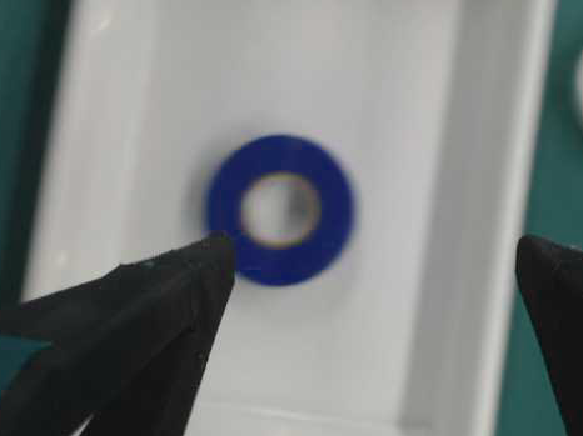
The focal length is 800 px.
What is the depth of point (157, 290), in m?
0.126
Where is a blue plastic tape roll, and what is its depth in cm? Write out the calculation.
Location: (272, 266)
Endpoints: (241, 147), (322, 269)
Size in pixels = sqrt((322 - 241)**2 + (269 - 147)**2) = 146 px
True size ~ 7.3 cm
Depth = focal length * true size / size in pixels = 800 * 7.3 / 146 = 40.0 cm
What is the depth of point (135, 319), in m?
0.116
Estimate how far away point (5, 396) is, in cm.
9.1
